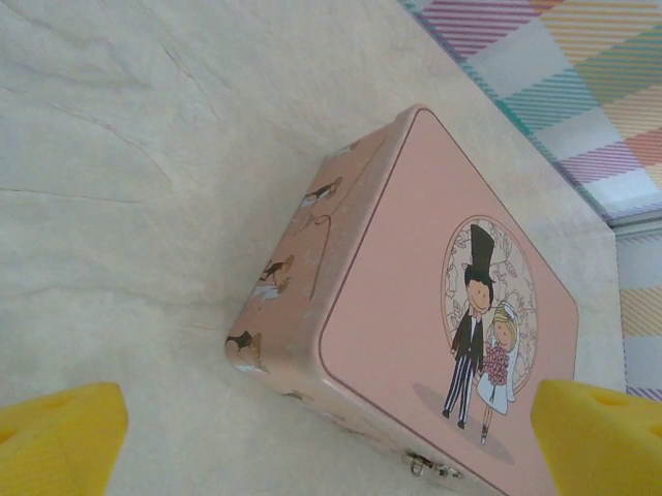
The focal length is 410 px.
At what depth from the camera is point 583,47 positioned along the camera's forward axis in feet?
1.49

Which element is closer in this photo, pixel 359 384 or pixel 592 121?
pixel 359 384

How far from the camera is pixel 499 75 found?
50.6 centimetres

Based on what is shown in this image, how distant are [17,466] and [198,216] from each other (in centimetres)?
18.0

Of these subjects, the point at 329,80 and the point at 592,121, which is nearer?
the point at 329,80

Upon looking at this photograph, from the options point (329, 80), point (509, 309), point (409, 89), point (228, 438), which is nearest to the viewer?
point (228, 438)

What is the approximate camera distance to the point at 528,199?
519 mm

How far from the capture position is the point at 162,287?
0.700 ft

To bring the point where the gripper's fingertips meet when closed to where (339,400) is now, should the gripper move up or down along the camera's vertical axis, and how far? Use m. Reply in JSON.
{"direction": "down", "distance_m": 0.032}

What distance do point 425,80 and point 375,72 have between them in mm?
77

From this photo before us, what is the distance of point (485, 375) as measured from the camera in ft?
0.78

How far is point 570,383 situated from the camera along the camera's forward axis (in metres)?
0.08

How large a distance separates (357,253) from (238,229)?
0.295 feet

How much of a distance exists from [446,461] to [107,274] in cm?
19.5

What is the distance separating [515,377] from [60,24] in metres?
0.33

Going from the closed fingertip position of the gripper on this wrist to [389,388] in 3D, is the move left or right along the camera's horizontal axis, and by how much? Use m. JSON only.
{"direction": "right", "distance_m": 0.029}

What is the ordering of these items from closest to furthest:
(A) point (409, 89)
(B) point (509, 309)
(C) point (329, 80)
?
(B) point (509, 309) → (C) point (329, 80) → (A) point (409, 89)

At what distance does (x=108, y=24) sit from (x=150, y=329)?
16.5cm

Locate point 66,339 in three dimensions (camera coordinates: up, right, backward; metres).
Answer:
(-0.041, -0.117, -0.182)

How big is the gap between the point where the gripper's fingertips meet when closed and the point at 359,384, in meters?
0.09

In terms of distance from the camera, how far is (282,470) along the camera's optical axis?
0.24 meters

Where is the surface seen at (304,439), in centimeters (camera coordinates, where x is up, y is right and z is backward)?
(-11.9, -1.3, -25.3)

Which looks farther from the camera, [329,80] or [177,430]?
[329,80]

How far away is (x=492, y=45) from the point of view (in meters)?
0.47

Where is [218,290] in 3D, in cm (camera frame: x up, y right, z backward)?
(-2.4, -6.1, -23.3)

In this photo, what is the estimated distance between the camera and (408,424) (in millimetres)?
191

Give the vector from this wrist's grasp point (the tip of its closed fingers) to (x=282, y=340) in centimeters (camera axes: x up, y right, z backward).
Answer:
(-0.6, -2.0, -9.2)
